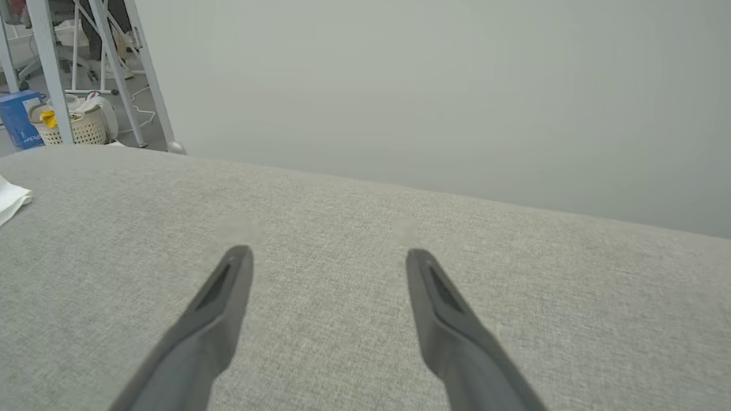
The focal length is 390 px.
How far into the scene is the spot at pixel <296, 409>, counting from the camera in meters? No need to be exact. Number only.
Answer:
0.15
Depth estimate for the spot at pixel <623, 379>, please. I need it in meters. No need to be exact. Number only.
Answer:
0.17
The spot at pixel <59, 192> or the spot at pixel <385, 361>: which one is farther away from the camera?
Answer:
spot at pixel <59, 192>
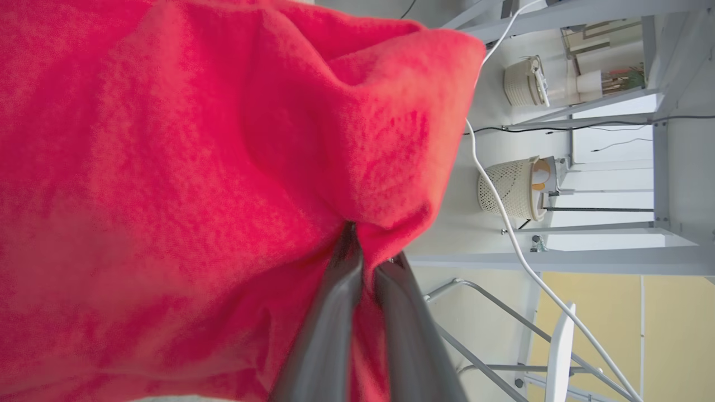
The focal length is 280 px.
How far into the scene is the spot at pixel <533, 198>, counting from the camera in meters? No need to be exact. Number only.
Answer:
0.92
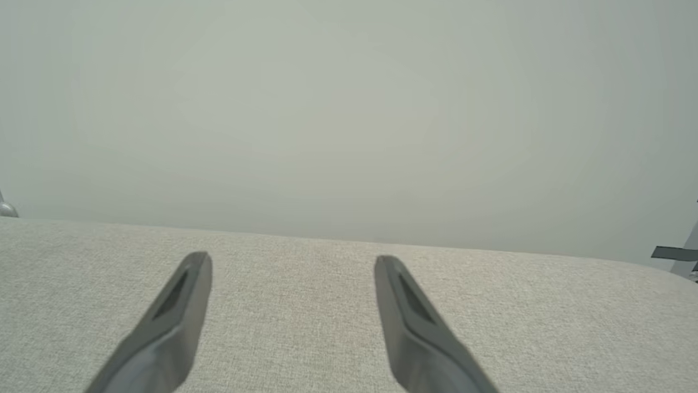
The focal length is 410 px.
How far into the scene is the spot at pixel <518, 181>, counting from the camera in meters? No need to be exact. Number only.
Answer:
0.58
